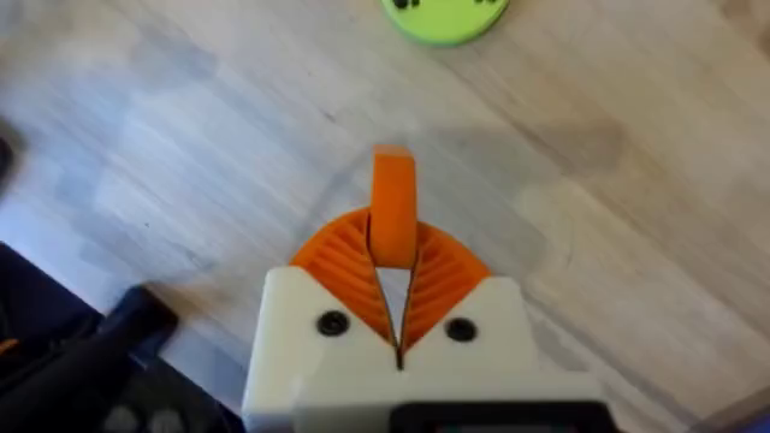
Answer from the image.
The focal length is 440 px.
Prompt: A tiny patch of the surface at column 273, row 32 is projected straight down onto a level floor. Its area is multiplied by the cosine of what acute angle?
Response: about 0°

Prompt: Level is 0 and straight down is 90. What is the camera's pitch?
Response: about 77°

